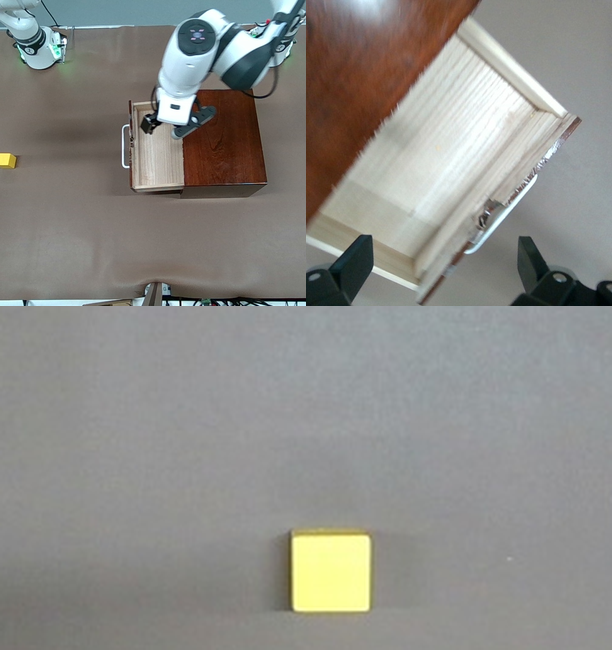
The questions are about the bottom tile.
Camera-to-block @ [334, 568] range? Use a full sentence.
As far as I can tell, the block @ [334, 568] is 61.8 cm from the camera.
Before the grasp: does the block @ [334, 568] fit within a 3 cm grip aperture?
No
